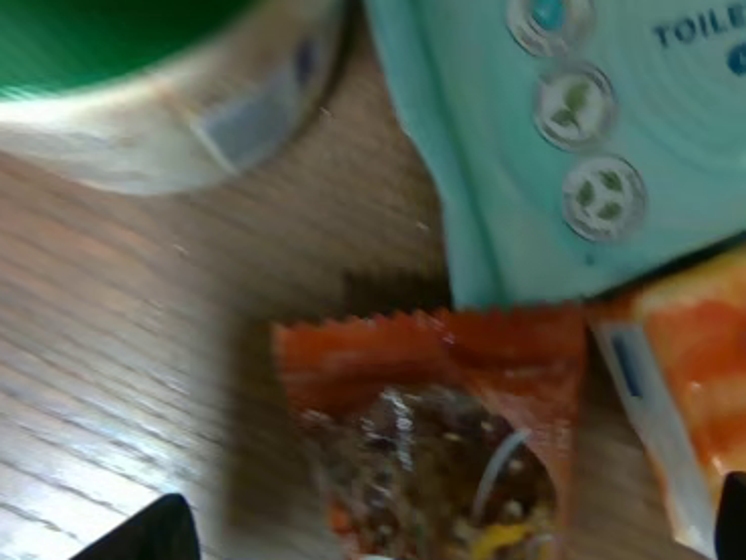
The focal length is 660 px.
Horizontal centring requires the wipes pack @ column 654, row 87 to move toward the left.
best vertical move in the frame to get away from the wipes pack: down
